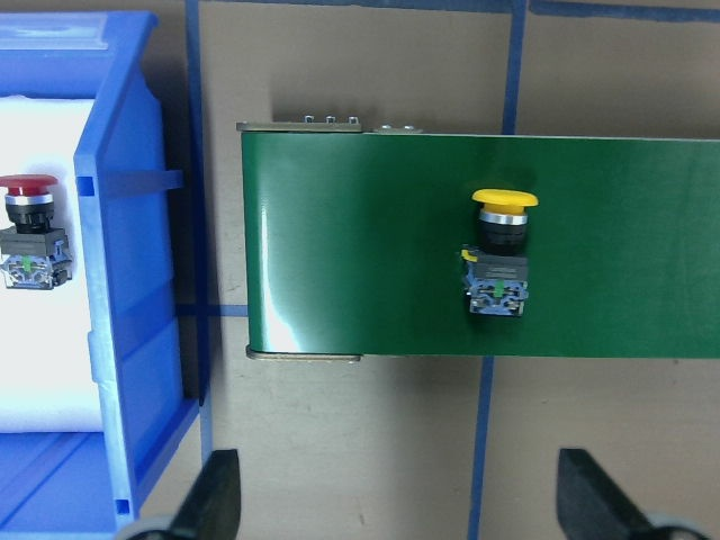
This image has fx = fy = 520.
**Depth estimate for the point at column 198, row 34, please.
[A] 38.4 cm
[B] 14.3 cm
[C] 23.4 cm**
[A]

**How distant is the point at column 198, row 34 from the point at column 219, row 173?
[A] 10.2 cm
[B] 2.5 cm
[C] 5.1 cm
[D] 20.4 cm**
[A]

**What's the distance from my viewpoint to the point at column 296, row 420?
[A] 45.3 cm
[B] 88.5 cm**
[A]

**Need depth of the point at column 311, row 195 from the camera.
[A] 71.3 cm
[B] 34.2 cm
[C] 7.9 cm
[D] 16.4 cm**
[B]

**Would you say the point at column 298, row 468 or the point at column 104, row 468 is farther from the camera?
[A] the point at column 298, row 468
[B] the point at column 104, row 468**
[A]

**How far is the point at column 280, row 402 from me, looking through this camera?
[A] 133.7 cm
[B] 44.9 cm
[C] 77.5 cm**
[B]

**Tell me the distance from the camera to the point at column 219, row 173.
[A] 22.2 cm
[B] 40.6 cm**
[B]

**What's the as-the-crow-flies distance from the point at column 104, row 468 to the point at column 296, row 420?
[A] 15.1 cm
[B] 10.4 cm
[C] 7.2 cm**
[A]

